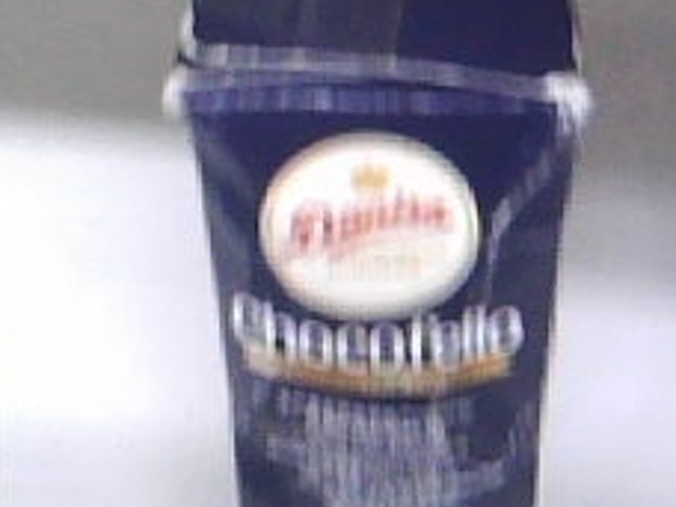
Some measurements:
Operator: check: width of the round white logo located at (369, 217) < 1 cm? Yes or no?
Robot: no
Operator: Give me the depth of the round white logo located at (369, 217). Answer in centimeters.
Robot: 15.9 cm.
